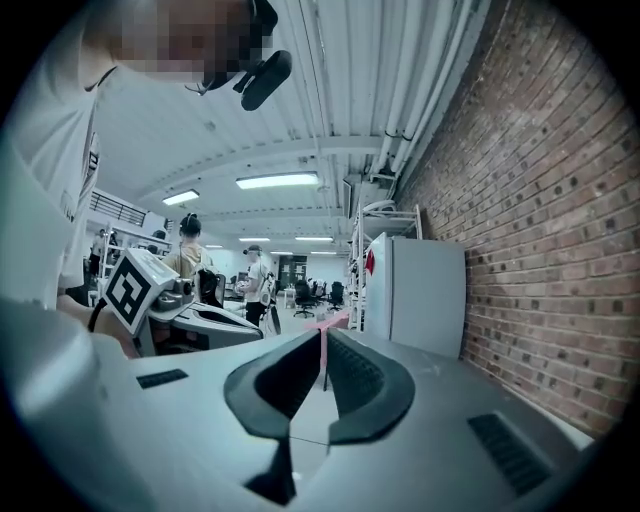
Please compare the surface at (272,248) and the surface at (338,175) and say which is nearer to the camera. The surface at (338,175).
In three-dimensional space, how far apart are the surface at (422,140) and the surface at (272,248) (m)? Roughly 4.30 metres in a straight line.
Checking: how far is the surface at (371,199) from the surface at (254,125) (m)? 1.97 metres or so.
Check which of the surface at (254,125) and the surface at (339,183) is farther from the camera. It's the surface at (339,183).
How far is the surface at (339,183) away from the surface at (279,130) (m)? Close to 1.33 metres.
